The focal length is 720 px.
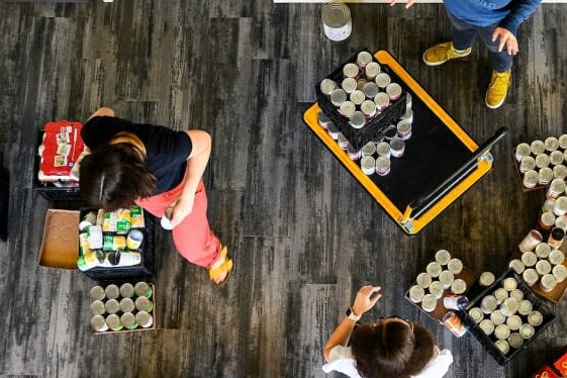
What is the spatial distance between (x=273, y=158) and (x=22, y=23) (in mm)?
1870

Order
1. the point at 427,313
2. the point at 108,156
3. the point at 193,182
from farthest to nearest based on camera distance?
the point at 427,313 → the point at 193,182 → the point at 108,156

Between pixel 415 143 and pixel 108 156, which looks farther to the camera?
pixel 415 143

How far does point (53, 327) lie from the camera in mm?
4317

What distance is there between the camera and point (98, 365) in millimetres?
4253

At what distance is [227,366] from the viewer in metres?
4.16

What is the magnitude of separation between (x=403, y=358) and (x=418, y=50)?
7.41 ft

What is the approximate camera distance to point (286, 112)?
4422 millimetres

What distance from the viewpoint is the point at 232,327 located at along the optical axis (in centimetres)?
421

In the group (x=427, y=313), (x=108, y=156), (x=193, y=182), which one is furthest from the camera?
(x=427, y=313)

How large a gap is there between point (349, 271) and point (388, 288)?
0.25 metres

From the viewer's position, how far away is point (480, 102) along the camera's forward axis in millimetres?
4312

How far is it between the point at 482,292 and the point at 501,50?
4.23 ft

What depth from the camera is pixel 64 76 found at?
4.67 metres

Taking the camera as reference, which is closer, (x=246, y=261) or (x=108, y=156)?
(x=108, y=156)

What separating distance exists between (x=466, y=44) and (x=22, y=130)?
2753 millimetres

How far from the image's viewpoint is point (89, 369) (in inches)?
168

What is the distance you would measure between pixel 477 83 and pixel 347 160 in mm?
970

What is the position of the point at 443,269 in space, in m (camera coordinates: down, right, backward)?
(0.45, 0.90, -4.00)

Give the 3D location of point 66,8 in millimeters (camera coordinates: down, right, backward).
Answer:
(-1164, -1388, -4762)

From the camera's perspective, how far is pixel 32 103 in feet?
15.2

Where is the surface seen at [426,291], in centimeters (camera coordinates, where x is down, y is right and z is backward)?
(57, 80, -398)

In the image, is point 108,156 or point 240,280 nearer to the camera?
point 108,156
